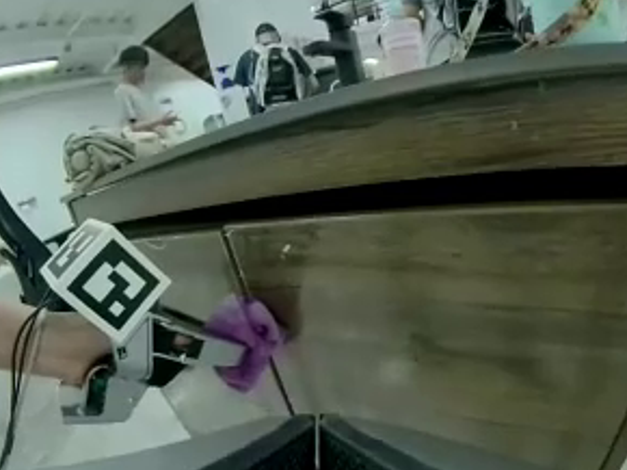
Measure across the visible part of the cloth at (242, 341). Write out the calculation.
Real size ≈ 7.9 cm
Edges: (214, 313), (268, 367)
Size in pixels = sqrt((268 - 214)^2 + (367 - 313)^2) = 76 px
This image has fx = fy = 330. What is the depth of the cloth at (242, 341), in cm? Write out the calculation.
Distance from the camera = focal length * real size / size in pixels = 330 * 7.9 / 76 = 34.3 cm
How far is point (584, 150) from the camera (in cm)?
14.7
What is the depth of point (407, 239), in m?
0.23
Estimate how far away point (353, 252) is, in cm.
26.0
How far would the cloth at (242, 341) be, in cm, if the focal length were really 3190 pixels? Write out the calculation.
Distance from the camera = focal length * real size / size in pixels = 3190 * 7.9 / 76 = 331.6 cm
